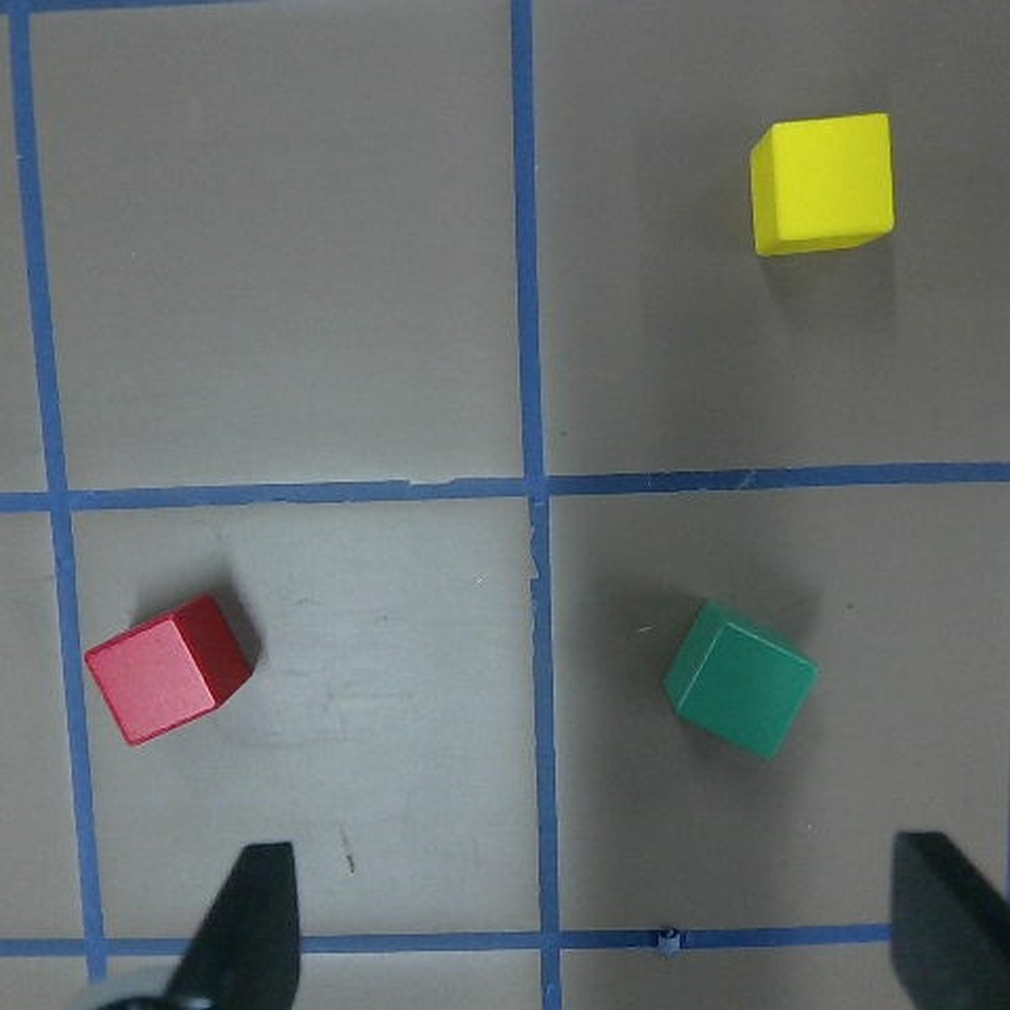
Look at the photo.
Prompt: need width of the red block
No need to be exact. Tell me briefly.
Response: Roughly 66 millimetres.

